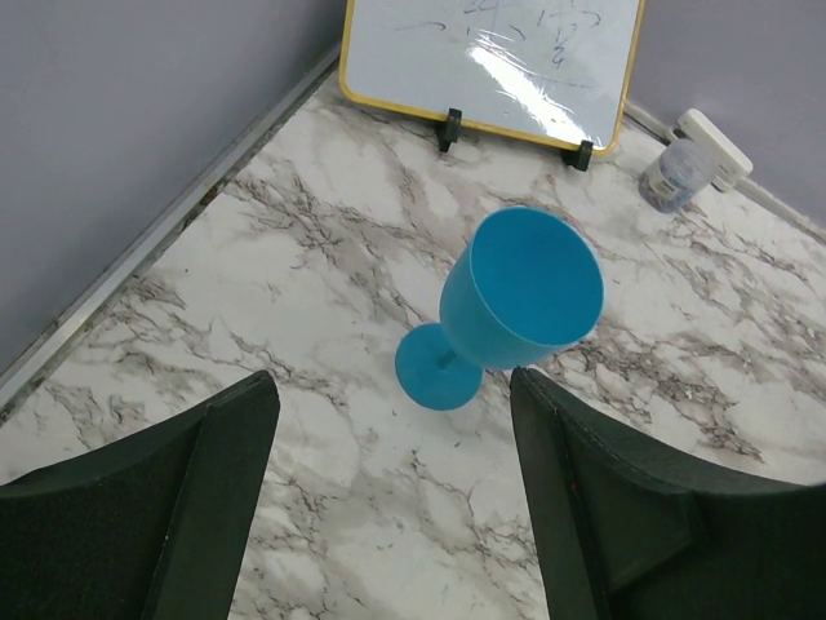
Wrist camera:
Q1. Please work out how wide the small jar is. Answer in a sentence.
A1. My estimate is 2 in.

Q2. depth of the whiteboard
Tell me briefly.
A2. 20 in from the camera.

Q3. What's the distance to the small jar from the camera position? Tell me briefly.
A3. Around 21 in.

